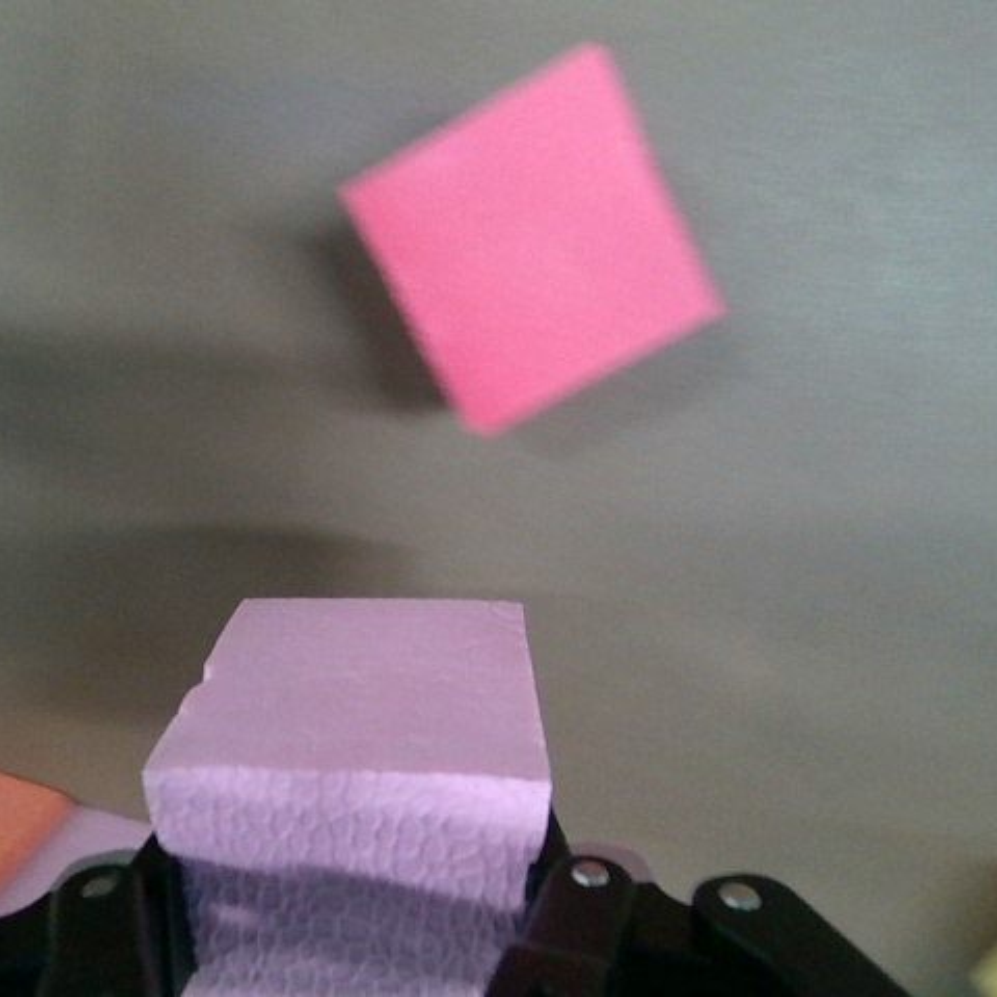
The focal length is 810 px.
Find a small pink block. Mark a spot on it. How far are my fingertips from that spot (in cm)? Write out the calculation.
Where the fingertips would meet: pixel (367, 794), depth ≈ 16.4 cm
Small pink block: pixel (524, 233), depth ≈ 16.7 cm
Forward = object depth − fingertip depth = 16.7 − 16.4 = 0.3 cm
Right of the fingertips ≈ 3.3 cm
Down from the fingertips ≈ -11.6 cm
Distance = √(forward² + right² + down²) = √(0.3² + 3.3² + (-11.6)²) = 12.1 cm
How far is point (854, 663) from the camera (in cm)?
24.7
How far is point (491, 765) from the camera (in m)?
0.115
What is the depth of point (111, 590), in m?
0.260
